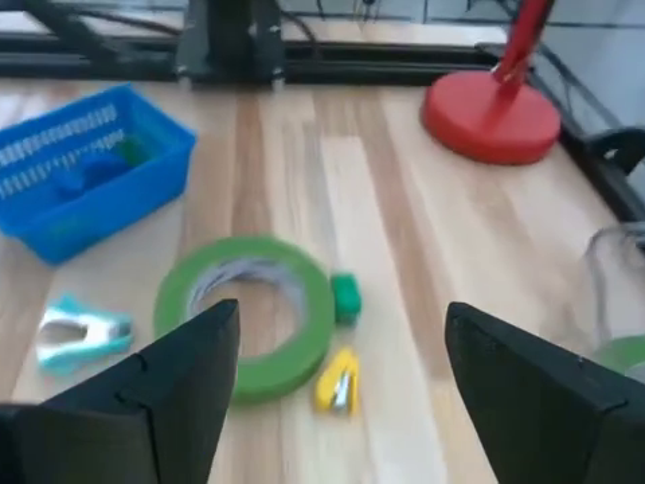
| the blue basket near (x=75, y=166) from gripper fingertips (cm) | 36.7 |
